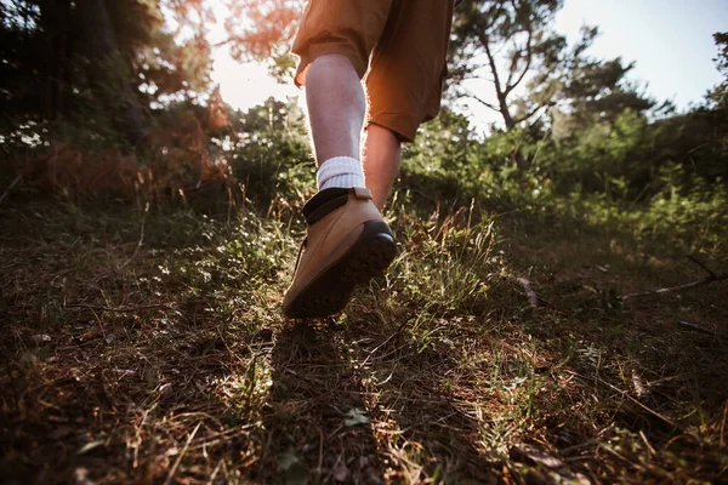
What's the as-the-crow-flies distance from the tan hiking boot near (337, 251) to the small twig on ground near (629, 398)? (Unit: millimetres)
I get 526 mm.

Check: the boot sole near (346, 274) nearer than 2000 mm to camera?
yes

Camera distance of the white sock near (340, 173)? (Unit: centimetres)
I'd say 74.4 cm.

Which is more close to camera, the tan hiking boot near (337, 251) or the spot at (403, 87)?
The tan hiking boot near (337, 251) is nearer.

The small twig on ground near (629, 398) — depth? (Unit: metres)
0.650 m from the camera.

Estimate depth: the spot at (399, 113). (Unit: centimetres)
Close to 103.2 cm.

